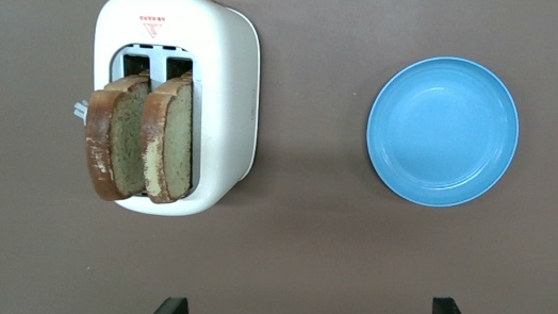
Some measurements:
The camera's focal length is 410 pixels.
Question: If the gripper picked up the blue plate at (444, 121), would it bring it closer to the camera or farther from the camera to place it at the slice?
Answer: Closer.

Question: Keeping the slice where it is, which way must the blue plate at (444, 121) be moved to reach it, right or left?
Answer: Left.

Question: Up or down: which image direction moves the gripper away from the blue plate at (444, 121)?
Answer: Down.

